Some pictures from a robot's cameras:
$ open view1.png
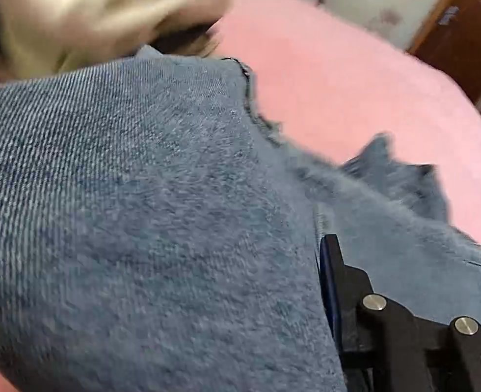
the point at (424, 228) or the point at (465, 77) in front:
the point at (424, 228)
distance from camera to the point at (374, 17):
63 inches
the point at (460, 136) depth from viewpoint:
23 inches
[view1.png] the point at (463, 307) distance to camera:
9 inches
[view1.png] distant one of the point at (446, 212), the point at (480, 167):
the point at (480, 167)
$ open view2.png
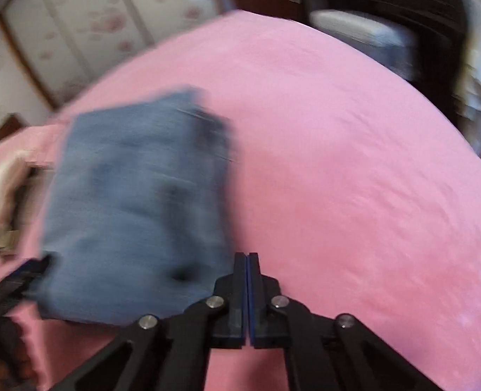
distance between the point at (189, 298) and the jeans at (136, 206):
3 inches
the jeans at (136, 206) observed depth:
6 inches
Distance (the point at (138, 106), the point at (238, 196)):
7 inches
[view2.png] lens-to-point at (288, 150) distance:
8 inches
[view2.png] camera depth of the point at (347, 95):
9 inches
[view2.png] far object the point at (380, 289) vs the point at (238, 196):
the point at (238, 196)
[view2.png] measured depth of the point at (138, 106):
9 inches
